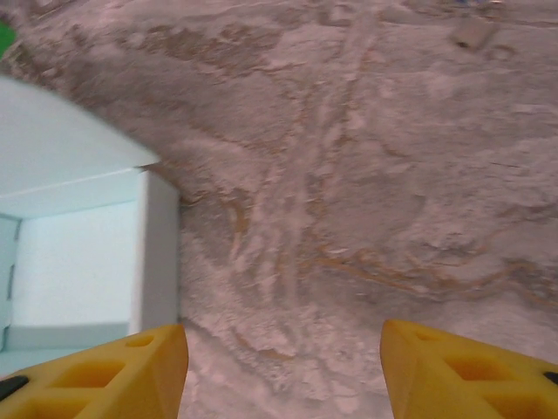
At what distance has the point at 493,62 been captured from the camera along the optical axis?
19.2 centimetres

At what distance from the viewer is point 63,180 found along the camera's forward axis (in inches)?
8.08

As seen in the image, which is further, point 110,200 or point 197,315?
point 110,200

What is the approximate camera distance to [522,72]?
18.6cm

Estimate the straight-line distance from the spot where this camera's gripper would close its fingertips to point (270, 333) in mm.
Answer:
107

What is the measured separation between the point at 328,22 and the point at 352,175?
112 millimetres

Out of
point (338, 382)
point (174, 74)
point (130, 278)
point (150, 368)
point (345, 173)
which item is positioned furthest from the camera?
point (174, 74)

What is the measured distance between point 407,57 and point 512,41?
0.06 metres

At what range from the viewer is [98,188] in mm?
220

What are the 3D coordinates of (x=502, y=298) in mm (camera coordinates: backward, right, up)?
(-164, 108, -43)

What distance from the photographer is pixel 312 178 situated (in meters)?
0.21

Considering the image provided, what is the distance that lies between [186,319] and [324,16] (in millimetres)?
221

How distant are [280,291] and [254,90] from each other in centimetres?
13.7

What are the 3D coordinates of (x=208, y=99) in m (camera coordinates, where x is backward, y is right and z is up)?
(-0.246, -0.052, 0.079)

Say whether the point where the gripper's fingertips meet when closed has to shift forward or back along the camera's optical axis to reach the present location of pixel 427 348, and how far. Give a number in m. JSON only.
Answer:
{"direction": "back", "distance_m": 0.020}

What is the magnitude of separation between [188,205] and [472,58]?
7.72 inches

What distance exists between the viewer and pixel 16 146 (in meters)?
0.16

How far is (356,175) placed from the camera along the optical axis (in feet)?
0.66

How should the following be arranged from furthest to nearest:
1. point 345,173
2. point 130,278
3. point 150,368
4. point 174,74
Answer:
point 174,74
point 130,278
point 345,173
point 150,368

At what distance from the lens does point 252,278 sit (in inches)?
8.06

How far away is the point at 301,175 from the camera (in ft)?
0.69

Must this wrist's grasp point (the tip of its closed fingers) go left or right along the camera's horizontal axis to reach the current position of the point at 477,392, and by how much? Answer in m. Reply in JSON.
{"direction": "right", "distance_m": 0.033}

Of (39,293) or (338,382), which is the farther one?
(39,293)

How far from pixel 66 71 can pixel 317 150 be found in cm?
24.7

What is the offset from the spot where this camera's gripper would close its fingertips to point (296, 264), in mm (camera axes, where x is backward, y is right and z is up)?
(-105, 9, 3)

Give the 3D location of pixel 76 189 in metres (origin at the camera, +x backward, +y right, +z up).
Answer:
(-0.218, -0.131, 0.013)

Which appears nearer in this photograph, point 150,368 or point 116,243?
point 150,368
